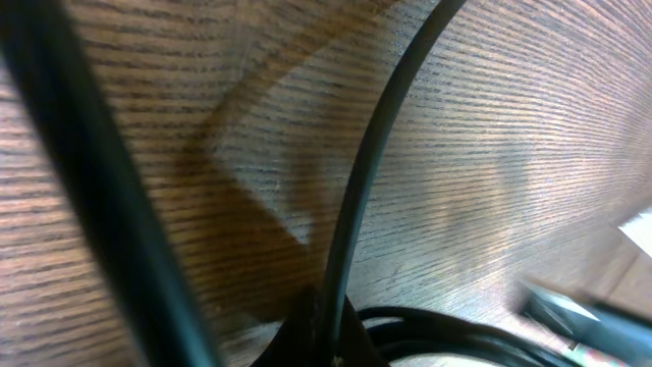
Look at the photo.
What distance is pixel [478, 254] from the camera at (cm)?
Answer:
Its depth is about 15.7 centimeters.
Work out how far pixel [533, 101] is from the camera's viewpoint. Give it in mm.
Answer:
122 millimeters from the camera.
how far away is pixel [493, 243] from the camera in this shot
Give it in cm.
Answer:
Roughly 16.2 centimeters.
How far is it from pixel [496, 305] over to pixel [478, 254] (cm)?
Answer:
8.3 centimeters or so.
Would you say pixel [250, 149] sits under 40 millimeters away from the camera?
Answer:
no
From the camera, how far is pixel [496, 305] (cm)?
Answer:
It's about 21.4 centimeters away.
